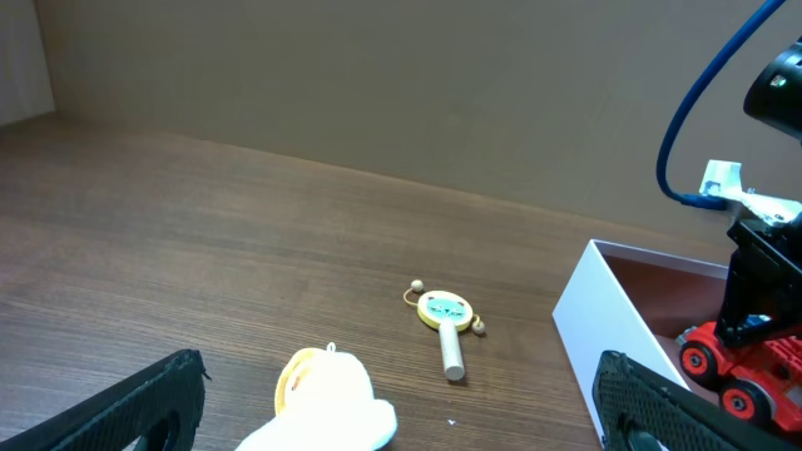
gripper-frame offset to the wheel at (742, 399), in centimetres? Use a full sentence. Using the gripper's own axes, the move from the fingertips to the wheel at (742, 399) is 26.7 cm to the right, 18.9 cm down and 15.4 cm forward.
